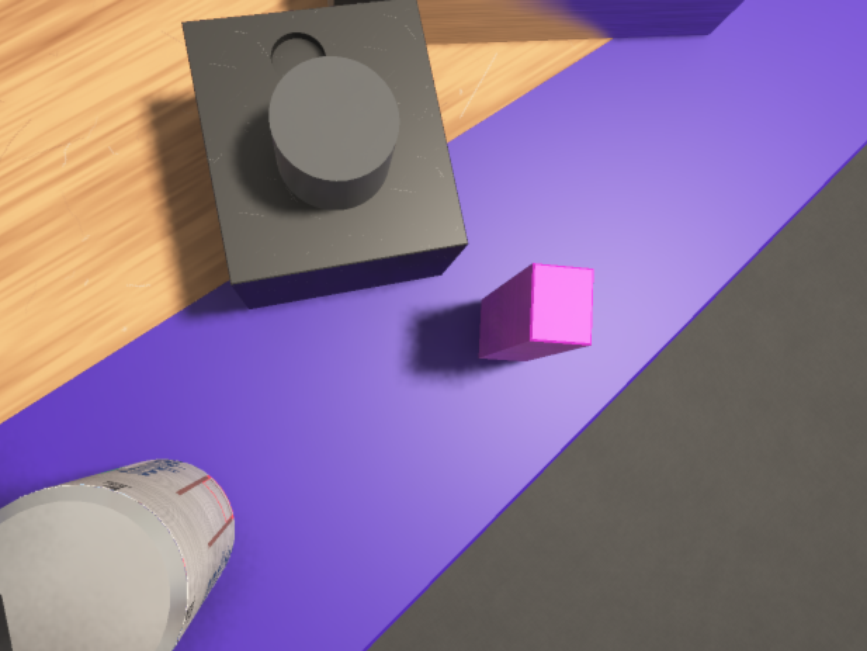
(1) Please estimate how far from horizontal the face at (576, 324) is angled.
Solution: 0°
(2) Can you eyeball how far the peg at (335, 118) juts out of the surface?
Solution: 3.6 cm
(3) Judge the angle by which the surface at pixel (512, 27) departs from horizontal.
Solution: 90°
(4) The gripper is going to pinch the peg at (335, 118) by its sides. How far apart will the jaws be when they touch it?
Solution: 4.5 cm
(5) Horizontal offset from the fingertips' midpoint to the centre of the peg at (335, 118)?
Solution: 12.9 cm
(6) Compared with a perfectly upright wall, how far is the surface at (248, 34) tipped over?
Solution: 90°
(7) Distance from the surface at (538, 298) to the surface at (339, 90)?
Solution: 10.4 cm
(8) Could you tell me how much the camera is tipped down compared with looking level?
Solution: 79°
